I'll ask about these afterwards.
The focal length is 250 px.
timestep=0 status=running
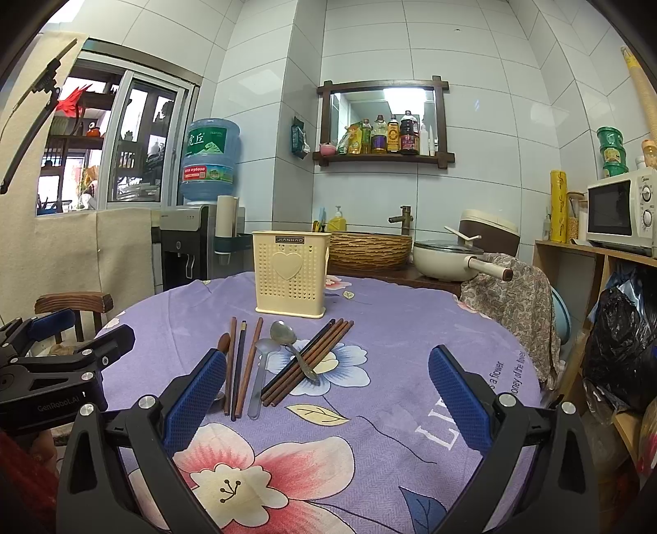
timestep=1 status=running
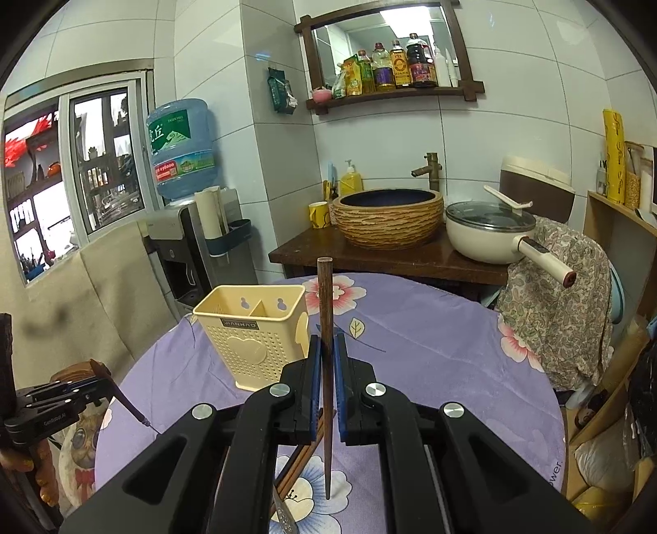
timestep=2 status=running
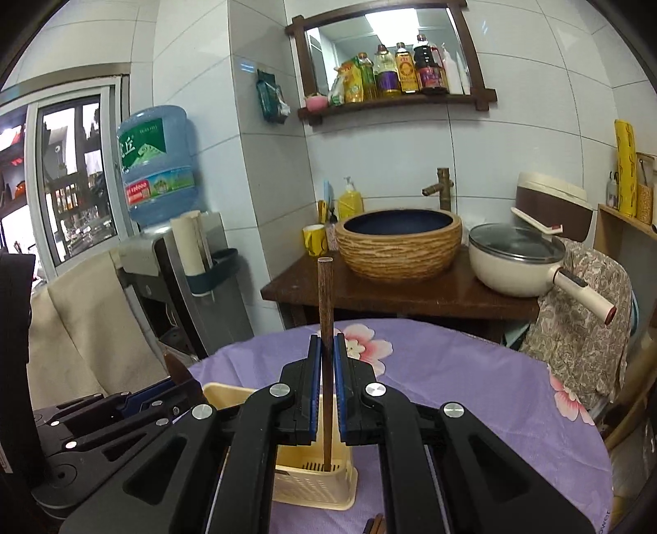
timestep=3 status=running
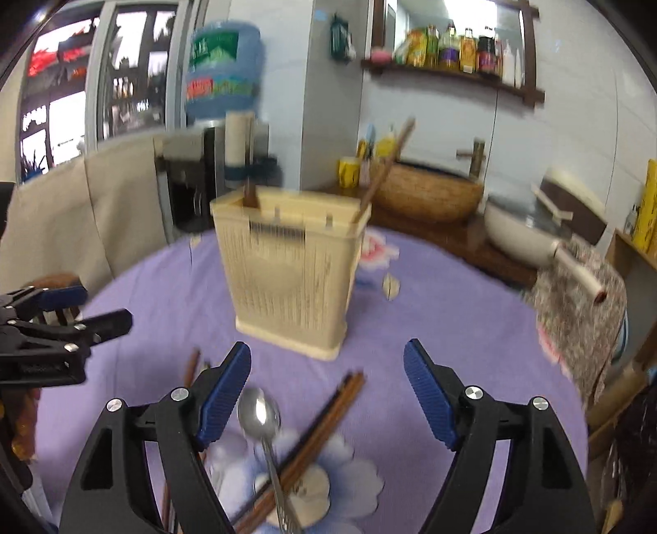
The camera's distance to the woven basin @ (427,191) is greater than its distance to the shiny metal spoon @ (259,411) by 398 mm.
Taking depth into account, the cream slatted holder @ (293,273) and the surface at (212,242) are 330 mm apart.
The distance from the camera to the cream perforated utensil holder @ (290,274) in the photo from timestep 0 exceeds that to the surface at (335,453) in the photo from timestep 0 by 291 mm.
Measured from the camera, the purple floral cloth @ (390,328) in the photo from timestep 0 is 414 mm away.
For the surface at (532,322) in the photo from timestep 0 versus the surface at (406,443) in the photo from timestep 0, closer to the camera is the surface at (406,443) in the photo from timestep 0.
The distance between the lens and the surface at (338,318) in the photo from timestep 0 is 460 mm.
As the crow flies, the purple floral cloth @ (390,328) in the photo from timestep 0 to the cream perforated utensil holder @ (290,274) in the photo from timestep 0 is 200 mm.
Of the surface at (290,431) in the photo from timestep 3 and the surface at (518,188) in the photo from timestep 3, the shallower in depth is the surface at (290,431) in the photo from timestep 3.
